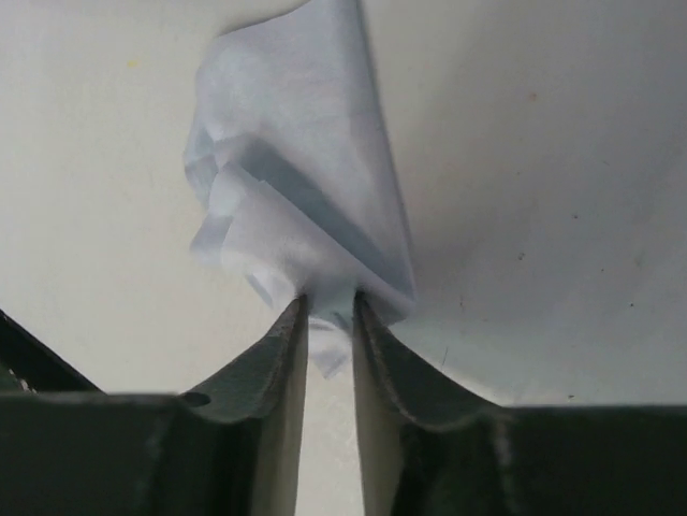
Relative to the camera, point <382, 34> sits at a depth of 0.125 metres.
Subtracting the depth of point <448, 460> from that of point <488, 332> gives 0.097 metres.
The depth of point <424, 252> is 0.137 metres.
Looking at point <575, 300> and point <128, 423>, the one further back is point <575, 300>.
Judging by eye, point <332, 298> is 0.146 metres from the camera.
